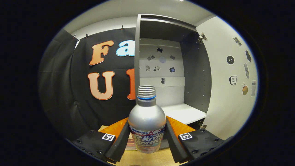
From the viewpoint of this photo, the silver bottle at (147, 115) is 4in away.
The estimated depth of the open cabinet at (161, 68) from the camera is 21in.
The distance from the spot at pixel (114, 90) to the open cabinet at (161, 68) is 19in.
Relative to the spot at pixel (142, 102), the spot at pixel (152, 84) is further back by 16in.
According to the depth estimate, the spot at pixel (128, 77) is 26in from the camera.
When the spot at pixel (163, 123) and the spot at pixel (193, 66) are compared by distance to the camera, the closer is the spot at pixel (163, 123).
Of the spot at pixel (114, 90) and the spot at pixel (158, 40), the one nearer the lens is the spot at pixel (158, 40).
